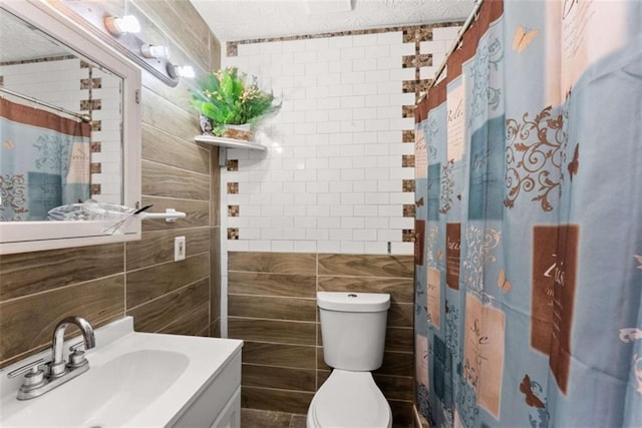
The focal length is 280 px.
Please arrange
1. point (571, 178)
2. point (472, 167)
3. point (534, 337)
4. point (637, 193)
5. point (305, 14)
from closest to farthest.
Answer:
1. point (637, 193)
2. point (571, 178)
3. point (534, 337)
4. point (472, 167)
5. point (305, 14)

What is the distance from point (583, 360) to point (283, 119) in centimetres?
175

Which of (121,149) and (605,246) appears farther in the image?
(121,149)

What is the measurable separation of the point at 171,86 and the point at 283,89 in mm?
734

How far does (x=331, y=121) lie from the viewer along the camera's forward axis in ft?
5.87

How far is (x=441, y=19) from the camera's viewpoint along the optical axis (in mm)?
1682

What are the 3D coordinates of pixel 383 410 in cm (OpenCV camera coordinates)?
(28, 87, 125)

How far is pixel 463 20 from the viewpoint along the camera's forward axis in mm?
1688

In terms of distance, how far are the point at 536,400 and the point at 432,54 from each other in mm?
1779

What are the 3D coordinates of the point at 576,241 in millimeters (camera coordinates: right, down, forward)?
(421, 45, 465)

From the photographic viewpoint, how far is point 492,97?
77cm

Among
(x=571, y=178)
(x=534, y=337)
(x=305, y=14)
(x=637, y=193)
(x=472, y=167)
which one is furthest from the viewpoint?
(x=305, y=14)

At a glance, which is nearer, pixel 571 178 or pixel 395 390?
pixel 571 178

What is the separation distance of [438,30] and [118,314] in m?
2.20

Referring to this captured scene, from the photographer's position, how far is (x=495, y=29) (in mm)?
760

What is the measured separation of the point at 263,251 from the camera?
1856 mm

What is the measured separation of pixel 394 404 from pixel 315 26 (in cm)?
238

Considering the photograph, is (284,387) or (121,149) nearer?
(121,149)

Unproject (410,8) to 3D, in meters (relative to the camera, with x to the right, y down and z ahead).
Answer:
(0.50, -1.16, 1.59)

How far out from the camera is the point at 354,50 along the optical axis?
1.76 meters

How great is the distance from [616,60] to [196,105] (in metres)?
1.61

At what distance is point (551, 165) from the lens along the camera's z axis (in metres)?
0.59

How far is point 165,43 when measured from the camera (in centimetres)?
133
